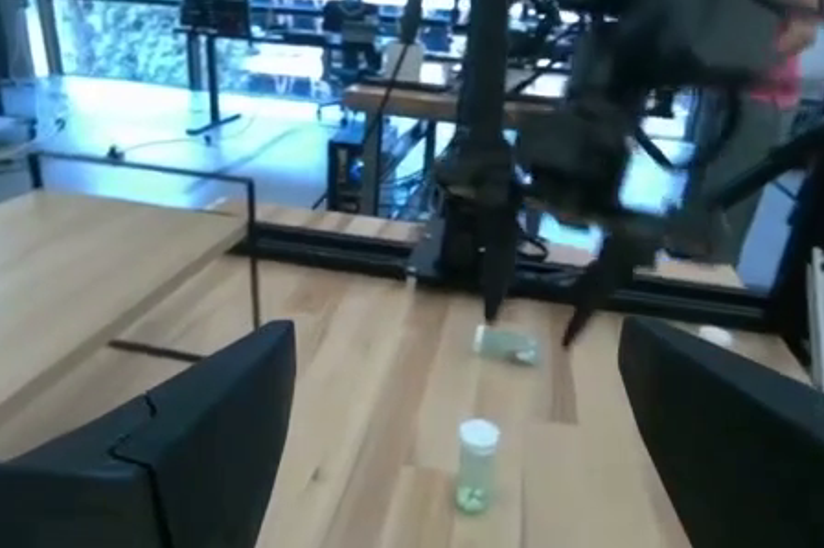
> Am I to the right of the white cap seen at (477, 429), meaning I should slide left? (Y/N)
N.
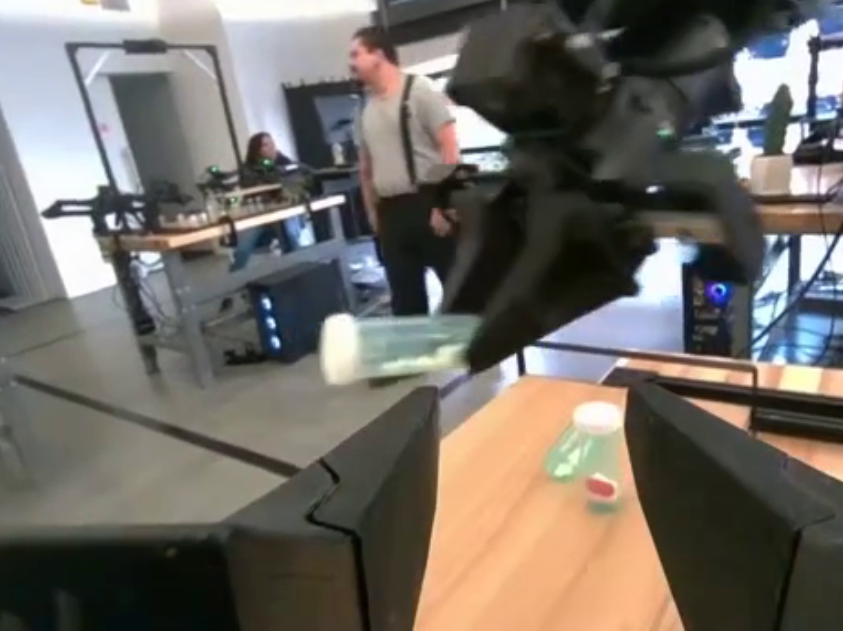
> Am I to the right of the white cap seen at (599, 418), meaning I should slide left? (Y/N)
N.
